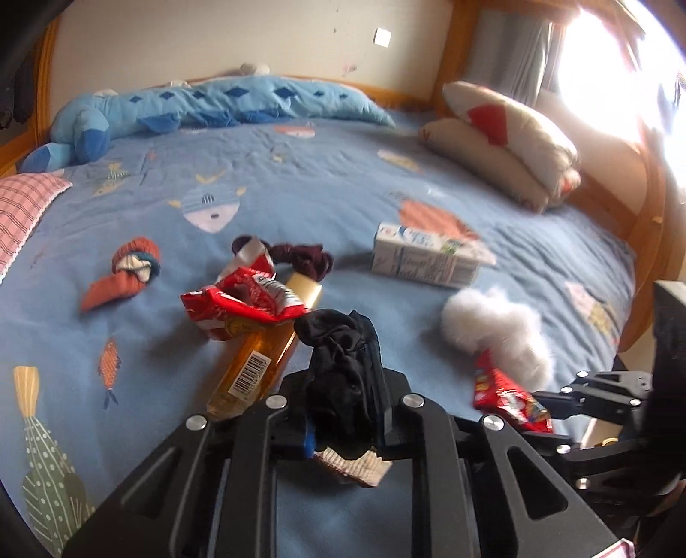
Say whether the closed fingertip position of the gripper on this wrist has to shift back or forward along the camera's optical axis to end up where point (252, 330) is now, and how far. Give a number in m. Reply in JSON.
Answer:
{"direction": "forward", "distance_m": 0.020}

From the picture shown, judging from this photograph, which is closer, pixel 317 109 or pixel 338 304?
pixel 338 304

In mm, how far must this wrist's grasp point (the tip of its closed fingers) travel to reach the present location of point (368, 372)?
40

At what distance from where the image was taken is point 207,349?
17.1 cm

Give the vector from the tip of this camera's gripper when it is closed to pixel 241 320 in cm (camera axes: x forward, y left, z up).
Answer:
(1.1, 5.8, 1.6)

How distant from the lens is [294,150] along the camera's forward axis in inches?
22.04

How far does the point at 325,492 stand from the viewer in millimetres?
118

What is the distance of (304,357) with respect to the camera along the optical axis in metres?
0.182

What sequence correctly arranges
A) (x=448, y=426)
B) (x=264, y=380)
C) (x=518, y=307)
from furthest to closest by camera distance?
(x=518, y=307) → (x=264, y=380) → (x=448, y=426)

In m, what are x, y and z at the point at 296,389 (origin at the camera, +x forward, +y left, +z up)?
(0.090, 0.018, -0.037)

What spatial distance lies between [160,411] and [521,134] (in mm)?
945

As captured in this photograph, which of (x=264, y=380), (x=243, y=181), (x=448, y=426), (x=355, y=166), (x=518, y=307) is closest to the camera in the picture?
(x=448, y=426)

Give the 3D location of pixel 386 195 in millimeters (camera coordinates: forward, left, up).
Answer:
(425, -70, 154)

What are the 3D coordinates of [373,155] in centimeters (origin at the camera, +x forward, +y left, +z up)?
(63.5, -7.7, 34.7)

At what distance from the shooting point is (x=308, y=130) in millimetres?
726

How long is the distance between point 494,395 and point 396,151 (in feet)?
2.539

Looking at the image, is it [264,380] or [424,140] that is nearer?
[264,380]

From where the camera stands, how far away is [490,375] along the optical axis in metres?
0.132

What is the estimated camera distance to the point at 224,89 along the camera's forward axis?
0.633 m

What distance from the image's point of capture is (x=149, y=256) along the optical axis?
0.607ft

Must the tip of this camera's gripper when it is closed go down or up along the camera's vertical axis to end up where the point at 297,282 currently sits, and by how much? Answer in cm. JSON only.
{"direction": "up", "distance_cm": 3.8}

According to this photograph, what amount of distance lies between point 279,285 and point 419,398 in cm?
10.5

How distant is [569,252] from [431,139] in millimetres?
627

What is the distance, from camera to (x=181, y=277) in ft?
0.704

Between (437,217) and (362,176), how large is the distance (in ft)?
0.588

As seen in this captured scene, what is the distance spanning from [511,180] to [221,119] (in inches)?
36.84

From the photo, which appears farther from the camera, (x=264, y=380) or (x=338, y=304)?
(x=338, y=304)
